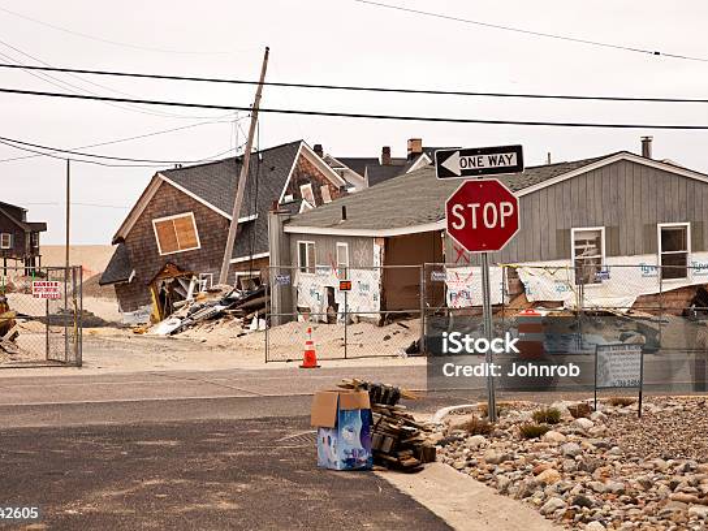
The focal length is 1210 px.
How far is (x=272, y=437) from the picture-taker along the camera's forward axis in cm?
1481

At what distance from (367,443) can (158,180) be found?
48.6m

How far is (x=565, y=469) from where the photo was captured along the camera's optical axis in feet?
37.7

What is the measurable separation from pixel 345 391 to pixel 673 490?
3.35m

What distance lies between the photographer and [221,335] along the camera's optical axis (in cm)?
4066

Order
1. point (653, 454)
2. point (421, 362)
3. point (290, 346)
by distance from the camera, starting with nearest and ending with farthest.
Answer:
point (653, 454)
point (421, 362)
point (290, 346)

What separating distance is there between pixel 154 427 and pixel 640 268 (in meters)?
20.1

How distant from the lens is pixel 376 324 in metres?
34.9

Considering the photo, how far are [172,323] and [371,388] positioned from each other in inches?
1335

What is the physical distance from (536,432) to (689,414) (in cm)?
261

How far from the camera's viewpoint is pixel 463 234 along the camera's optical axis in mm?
14249

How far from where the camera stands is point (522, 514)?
10.0 meters

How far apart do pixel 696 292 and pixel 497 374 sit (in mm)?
12827

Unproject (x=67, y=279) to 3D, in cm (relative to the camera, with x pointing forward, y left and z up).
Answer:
(2701, 638, -30)

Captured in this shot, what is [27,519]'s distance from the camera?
9229mm

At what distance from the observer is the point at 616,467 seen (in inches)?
450

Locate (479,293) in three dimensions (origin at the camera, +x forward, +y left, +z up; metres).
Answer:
(31.53, -3.26, -0.73)

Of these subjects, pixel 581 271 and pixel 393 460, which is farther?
pixel 581 271

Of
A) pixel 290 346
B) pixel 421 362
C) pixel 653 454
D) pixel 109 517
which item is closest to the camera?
pixel 109 517

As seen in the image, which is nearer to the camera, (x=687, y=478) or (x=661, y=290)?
(x=687, y=478)

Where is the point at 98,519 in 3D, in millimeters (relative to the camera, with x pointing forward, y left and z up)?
(9307, 1960, -1950)

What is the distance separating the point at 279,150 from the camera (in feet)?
205

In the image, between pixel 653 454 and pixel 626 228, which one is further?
pixel 626 228
